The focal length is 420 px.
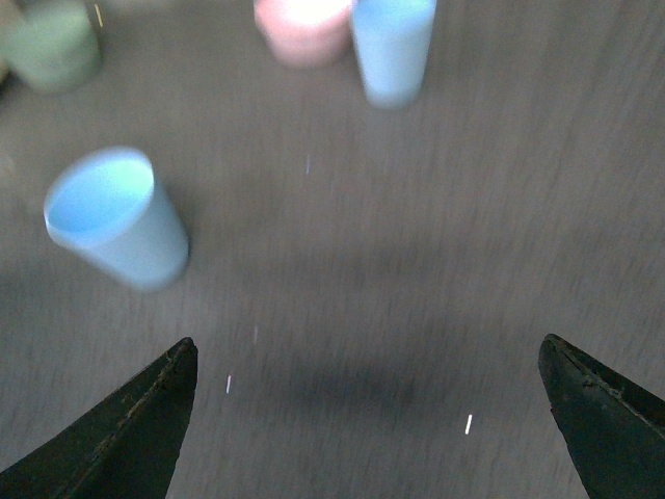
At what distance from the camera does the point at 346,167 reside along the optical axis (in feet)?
1.228

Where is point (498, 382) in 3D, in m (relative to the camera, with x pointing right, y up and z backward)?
(0.104, -0.080, -0.259)

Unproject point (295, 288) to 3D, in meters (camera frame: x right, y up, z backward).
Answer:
(-0.028, -0.026, -0.312)

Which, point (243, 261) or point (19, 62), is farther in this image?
point (19, 62)

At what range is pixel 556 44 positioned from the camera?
1.436 feet

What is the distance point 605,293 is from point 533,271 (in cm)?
4.7

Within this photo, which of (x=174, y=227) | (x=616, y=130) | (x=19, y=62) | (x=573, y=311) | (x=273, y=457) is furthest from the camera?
(x=19, y=62)

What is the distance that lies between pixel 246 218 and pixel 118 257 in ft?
0.352

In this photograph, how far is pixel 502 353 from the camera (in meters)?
0.267

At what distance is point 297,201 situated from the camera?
0.360 meters

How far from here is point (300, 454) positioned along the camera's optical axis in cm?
25.1

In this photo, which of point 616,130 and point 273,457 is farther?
point 616,130

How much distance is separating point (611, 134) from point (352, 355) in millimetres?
296

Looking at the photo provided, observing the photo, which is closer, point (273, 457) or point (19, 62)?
point (273, 457)

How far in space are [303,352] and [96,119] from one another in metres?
0.384

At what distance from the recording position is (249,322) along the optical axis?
0.302m

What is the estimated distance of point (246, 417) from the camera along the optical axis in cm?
26.7

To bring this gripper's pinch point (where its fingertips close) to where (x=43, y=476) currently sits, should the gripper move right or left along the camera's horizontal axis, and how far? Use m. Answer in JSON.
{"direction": "left", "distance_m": 0.050}

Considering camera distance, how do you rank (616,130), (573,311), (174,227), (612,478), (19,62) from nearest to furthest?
(612,478)
(573,311)
(174,227)
(616,130)
(19,62)

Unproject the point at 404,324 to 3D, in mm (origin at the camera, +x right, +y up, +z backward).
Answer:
(50, -49, -287)

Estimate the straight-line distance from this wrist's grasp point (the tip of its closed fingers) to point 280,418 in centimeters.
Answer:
18.8

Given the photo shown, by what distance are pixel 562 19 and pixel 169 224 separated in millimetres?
477

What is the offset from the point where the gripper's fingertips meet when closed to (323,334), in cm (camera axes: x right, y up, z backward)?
(-1.4, -3.3, -19.0)

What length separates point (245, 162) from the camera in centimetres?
39.5

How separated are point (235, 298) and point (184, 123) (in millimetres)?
234

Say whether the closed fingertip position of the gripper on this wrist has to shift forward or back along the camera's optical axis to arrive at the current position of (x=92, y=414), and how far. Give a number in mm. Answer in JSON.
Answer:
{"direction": "back", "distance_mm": 28}

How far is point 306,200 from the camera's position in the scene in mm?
359
